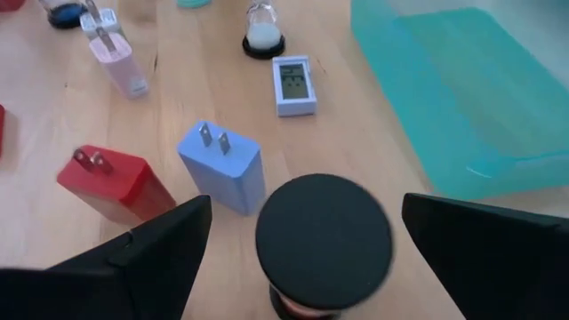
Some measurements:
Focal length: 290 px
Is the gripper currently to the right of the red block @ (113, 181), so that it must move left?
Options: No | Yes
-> Yes
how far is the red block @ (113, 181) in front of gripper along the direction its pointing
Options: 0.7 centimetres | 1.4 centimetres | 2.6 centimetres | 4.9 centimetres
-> 4.9 centimetres
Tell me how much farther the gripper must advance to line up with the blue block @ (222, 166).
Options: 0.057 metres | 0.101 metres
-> 0.057 metres
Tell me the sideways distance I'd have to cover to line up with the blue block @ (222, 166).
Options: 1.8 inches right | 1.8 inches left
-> 1.8 inches left
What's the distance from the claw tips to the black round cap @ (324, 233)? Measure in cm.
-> 1.8 centimetres.
